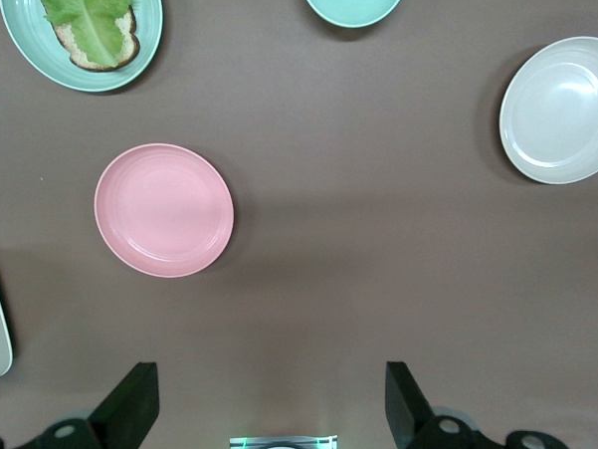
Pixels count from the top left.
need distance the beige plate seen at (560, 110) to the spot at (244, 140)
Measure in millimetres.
~453 mm

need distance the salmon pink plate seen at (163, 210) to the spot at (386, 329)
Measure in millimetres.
~401 mm

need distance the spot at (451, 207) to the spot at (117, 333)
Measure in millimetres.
~565 mm

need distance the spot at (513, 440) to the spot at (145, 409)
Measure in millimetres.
~118 mm

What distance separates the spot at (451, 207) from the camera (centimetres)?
~58.5 cm

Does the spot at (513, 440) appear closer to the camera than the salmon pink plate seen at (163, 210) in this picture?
yes

